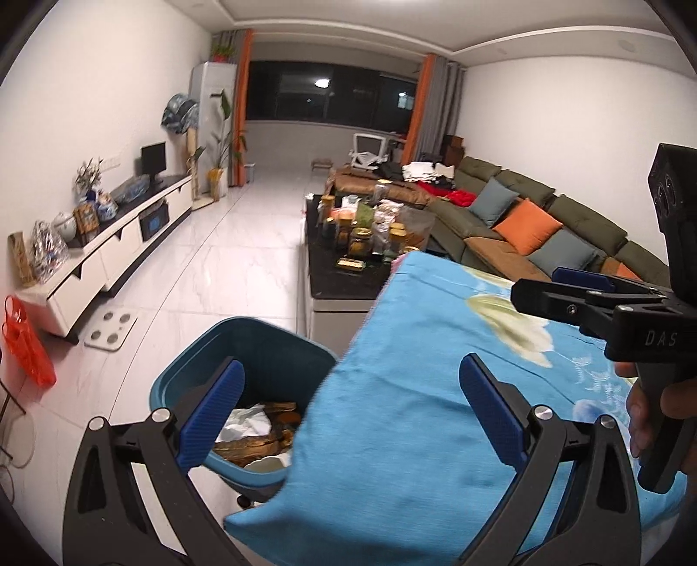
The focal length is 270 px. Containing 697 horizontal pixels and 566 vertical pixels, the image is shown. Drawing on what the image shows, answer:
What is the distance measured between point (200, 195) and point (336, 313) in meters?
2.60

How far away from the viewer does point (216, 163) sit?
2.62 m

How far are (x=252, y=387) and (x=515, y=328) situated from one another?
15.56 inches

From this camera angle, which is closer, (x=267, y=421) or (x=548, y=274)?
(x=267, y=421)

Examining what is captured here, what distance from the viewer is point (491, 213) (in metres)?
1.90

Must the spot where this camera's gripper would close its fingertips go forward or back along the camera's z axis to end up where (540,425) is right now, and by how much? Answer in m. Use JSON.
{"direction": "back", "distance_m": 0.074}

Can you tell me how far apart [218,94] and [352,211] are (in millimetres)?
2441

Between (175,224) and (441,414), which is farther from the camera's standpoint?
(175,224)

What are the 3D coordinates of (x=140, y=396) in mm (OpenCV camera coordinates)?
(-816, 448, 735)

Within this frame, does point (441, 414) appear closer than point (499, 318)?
Yes

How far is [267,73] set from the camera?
3.14 m

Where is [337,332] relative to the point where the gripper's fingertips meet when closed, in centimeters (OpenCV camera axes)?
(-3.7, 13.5, 76.4)

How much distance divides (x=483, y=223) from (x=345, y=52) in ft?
11.51

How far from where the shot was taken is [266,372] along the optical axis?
0.35 meters

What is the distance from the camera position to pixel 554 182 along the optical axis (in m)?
1.63

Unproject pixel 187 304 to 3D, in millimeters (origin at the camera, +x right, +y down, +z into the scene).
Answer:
(-872, 119, 1248)

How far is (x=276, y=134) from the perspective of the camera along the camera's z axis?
379.6 centimetres

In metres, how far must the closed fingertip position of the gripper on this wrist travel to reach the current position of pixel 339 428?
0.09

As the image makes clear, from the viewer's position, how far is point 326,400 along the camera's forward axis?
0.21 m

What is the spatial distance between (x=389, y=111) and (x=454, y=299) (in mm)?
4510

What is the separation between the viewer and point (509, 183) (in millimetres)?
1938

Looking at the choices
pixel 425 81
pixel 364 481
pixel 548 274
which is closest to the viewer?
pixel 364 481

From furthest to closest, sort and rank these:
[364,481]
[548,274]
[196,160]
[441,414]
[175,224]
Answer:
[196,160] → [175,224] → [548,274] → [441,414] → [364,481]

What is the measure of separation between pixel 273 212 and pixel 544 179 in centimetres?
258.8

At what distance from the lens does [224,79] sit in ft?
6.98

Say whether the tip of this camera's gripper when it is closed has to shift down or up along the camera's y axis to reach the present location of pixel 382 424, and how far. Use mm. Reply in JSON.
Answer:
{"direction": "down", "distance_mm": 77}

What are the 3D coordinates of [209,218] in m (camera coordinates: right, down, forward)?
(-1.324, -0.609, 2.246)
